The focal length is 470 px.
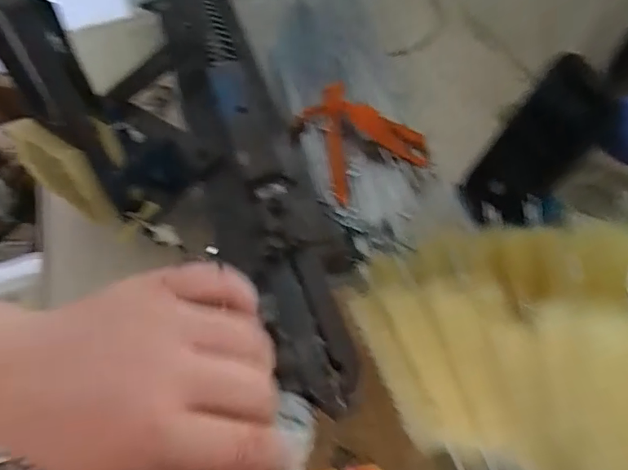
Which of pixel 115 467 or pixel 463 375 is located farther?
pixel 463 375

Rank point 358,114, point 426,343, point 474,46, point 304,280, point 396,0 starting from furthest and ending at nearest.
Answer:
point 396,0 > point 474,46 > point 358,114 > point 426,343 > point 304,280

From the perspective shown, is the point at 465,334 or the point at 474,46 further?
the point at 474,46

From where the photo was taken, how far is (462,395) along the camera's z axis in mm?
306

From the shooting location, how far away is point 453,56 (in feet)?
2.036

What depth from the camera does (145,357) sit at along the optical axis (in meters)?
0.181

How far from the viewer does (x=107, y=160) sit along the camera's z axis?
37.2cm

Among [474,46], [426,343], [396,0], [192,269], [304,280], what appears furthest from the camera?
[396,0]

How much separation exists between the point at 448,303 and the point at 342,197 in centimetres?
17.4

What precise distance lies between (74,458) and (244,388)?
2.63 inches

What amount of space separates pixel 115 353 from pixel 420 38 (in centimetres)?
61.2

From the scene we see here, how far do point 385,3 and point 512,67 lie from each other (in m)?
0.239

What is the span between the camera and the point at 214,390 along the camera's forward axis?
181mm

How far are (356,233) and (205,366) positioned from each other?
272 mm

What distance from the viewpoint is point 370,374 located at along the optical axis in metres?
0.334

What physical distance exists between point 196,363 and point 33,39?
0.256 meters

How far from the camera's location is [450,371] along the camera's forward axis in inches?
12.25

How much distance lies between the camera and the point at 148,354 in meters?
0.181

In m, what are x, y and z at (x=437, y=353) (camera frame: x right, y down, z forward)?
(0.083, 0.080, 0.316)

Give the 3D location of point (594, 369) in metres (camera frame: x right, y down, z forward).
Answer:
(0.134, 0.064, 0.222)

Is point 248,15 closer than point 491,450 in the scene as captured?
No

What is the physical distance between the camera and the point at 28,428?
18.1 cm

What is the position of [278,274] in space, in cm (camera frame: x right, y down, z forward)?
(-2.2, 2.5, 29.0)
